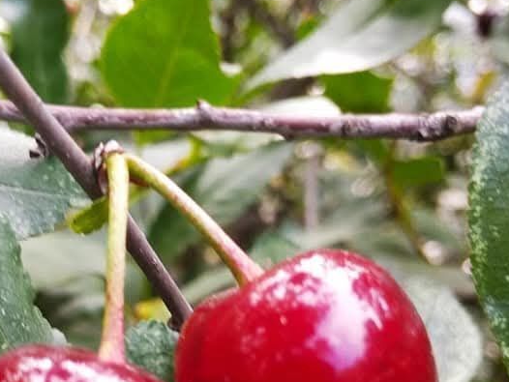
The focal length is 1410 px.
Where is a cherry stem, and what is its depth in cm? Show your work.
Position in the image: (115, 258)
Edge pixels: (111, 361), (115, 146)
Apparent size = sqrt((115 - 111)^2 + (361 - 146)^2) = 215 px
Physical size ≈ 1.8 cm
Depth = focal length * physical size / apparent size = 1410 * 1.8 / 215 = 11.8 cm
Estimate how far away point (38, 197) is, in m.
0.142
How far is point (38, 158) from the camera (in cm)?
14.3
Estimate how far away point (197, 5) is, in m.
0.187
